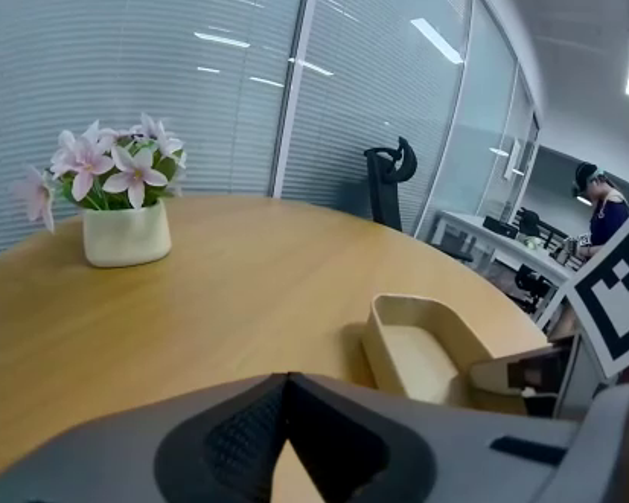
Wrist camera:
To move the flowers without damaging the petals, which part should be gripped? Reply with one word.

Pot

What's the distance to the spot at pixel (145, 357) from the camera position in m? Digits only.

0.15

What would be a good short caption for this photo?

Gripper over an office table

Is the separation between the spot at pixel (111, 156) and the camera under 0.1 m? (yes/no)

no

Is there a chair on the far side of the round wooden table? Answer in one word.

Yes

